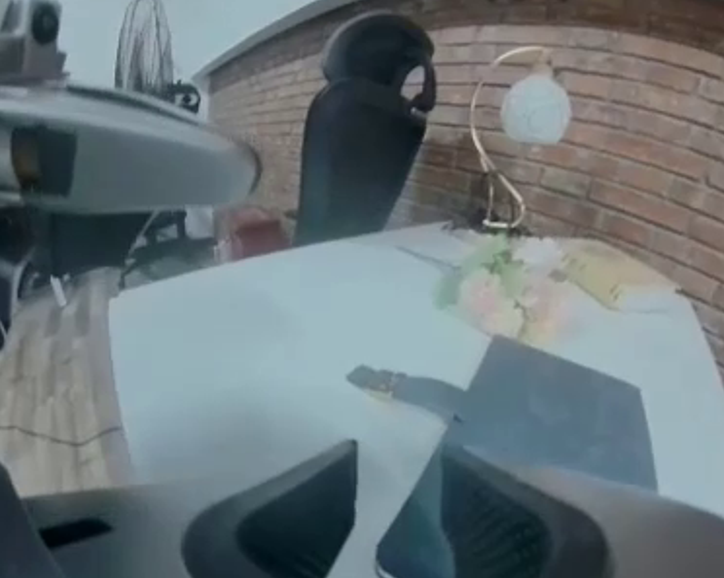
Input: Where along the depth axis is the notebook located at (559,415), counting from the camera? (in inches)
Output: The notebook located at (559,415) sits about 7 in away.
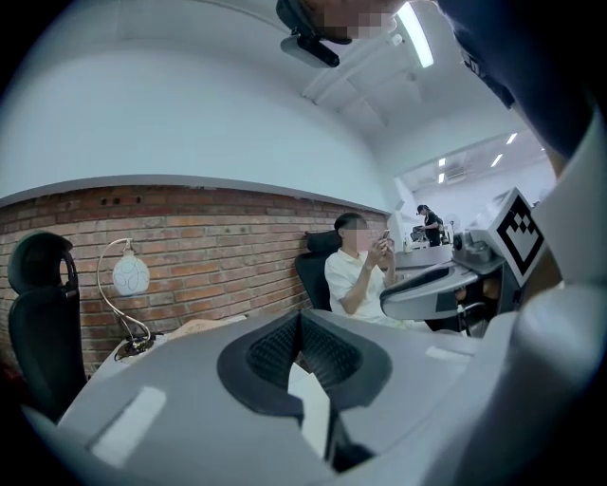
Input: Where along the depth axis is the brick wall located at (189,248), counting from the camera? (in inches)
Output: The brick wall located at (189,248) sits about 23 in away.
